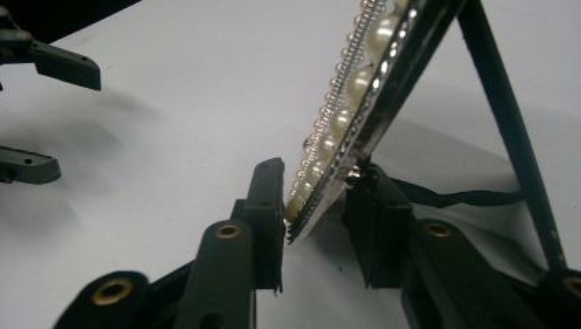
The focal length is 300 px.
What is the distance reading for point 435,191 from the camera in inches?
6.09

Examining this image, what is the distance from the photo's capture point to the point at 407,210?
72 millimetres

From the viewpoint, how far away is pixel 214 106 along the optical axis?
0.766ft

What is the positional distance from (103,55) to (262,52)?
18.7cm

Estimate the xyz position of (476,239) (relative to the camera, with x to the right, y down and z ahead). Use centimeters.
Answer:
(8.6, 3.5, 13.6)

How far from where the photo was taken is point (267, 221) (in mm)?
74

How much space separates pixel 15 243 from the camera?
176 millimetres

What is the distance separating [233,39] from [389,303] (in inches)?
10.90

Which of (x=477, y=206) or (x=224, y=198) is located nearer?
(x=477, y=206)

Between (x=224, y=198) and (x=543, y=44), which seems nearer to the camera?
(x=224, y=198)

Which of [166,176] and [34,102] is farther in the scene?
[34,102]

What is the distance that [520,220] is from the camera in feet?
0.455

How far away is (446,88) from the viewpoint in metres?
0.205

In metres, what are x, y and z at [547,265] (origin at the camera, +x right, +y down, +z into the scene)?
(0.098, 0.038, 0.112)

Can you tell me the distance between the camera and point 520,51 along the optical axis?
21.8 centimetres

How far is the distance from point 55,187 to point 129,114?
76 millimetres

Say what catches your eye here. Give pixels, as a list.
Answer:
- thin dark easel strut [511,129]
